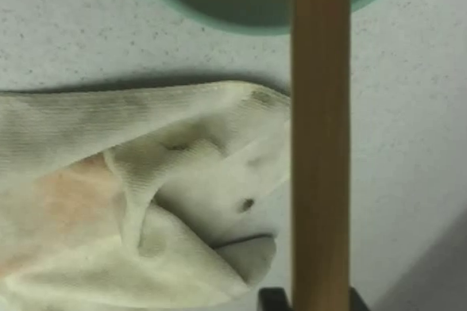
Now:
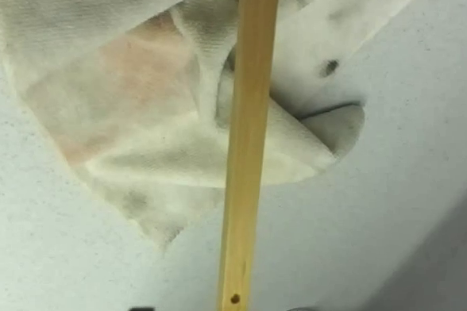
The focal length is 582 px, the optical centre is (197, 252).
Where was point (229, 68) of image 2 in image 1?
[154, 205]
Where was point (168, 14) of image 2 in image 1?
[101, 155]
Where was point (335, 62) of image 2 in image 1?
[251, 200]
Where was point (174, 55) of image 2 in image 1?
[103, 186]
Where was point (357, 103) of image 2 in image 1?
[270, 235]
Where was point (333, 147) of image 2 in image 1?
[247, 278]
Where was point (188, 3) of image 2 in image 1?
[120, 146]
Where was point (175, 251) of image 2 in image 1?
out of view
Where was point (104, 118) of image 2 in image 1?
[29, 238]
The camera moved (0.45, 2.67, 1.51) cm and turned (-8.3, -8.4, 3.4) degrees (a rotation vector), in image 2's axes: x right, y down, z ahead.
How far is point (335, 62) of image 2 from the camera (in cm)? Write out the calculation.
Same point in image 1: (251, 200)
Lens distortion: small
Without the rotation = (251, 200) rotated by (8.3, 8.4, -3.4) degrees = (335, 105)
Shift in y = 105 - 62 = 43 px
Pixels from centre = 105 - 252 = -147 px
Depth = (focal length · move down - pixels from centre · move ahead) / shift = (582 · 2.67 - (-147) · 1.51) / 43 = (1553.94 - (-221.97)) / 43 = 1775.91 / 43 = 41.3 cm
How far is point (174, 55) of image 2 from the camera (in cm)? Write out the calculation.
Same point in image 1: (103, 186)
Lens distortion: small
Without the rotation = (103, 186) rotated by (8.3, 8.4, -3.4) degrees = (182, 103)
Shift in y = 103 - 55 = 48 px
Pixels from centre = 103 - 252 = -149 px
Depth = (focal length · move down - pixels from centre · move ahead) / shift = (582 · 2.67 - (-149) · 1.51) / 48 = (1553.94 - (-224.99)) / 48 = 1778.93 / 48 = 37.1 cm
